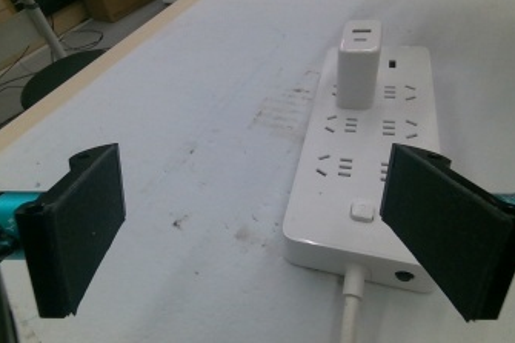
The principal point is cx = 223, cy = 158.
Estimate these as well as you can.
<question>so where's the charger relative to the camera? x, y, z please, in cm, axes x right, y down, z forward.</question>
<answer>(9.4, -6.4, 22.9)</answer>
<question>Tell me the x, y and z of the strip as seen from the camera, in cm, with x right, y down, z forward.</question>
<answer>(9.1, 1.0, 21.1)</answer>
